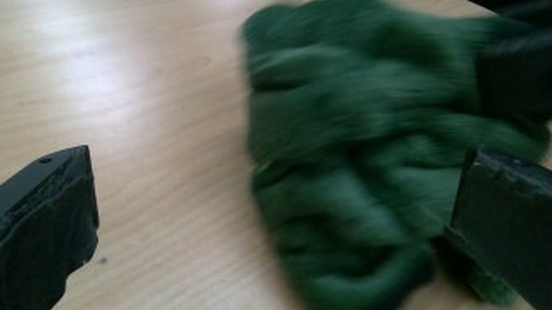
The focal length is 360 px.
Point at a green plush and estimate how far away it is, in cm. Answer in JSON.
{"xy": [367, 120], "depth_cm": 14.4}
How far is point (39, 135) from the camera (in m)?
0.209
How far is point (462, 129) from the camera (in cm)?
14.4
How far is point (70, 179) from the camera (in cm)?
7.6
